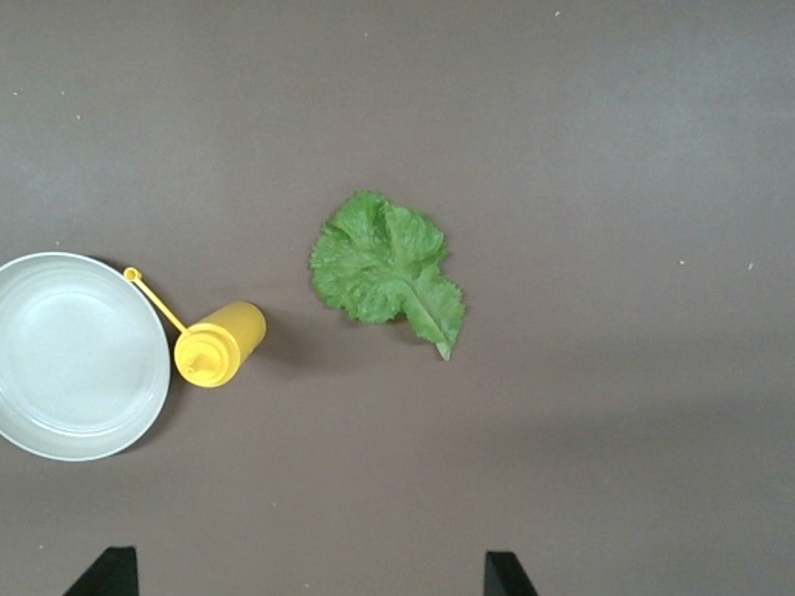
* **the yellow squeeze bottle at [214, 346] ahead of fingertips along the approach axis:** 0.252 m
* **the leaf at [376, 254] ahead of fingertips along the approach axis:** 0.387 m
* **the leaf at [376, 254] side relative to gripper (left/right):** Right
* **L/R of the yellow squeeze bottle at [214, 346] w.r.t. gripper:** Left
